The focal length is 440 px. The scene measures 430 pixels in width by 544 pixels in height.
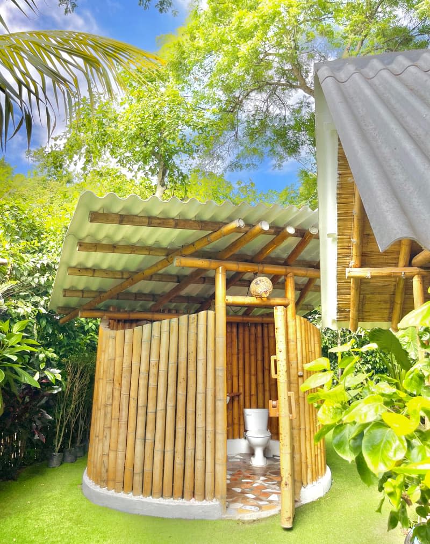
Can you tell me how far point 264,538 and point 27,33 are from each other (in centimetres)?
380

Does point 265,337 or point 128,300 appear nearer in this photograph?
point 128,300

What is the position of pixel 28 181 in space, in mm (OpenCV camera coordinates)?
(-6396, -3092, 15227)

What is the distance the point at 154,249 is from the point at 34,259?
9.30ft

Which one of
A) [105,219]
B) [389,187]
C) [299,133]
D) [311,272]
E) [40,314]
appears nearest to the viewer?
[389,187]

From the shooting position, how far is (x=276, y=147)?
17578mm

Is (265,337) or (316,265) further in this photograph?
(265,337)

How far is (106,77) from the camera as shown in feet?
8.35

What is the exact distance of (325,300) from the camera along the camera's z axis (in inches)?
110

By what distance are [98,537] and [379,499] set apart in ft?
8.58

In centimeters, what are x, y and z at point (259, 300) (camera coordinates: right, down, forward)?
(44, 27, 432)

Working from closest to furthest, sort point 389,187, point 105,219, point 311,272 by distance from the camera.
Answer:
point 389,187
point 105,219
point 311,272

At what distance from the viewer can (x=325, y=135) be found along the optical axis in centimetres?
181

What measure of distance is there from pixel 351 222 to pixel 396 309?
0.83 meters

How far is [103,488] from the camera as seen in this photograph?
161 inches

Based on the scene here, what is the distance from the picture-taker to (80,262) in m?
4.45

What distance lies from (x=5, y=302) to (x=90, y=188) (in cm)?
1028

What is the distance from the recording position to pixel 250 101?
54.9 feet

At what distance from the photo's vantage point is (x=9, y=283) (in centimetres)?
513

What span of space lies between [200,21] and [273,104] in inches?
154

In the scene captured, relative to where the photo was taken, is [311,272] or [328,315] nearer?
[328,315]

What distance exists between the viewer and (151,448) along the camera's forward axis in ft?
12.7

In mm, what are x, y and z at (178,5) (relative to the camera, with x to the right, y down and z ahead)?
(-2790, -20481, 34094)
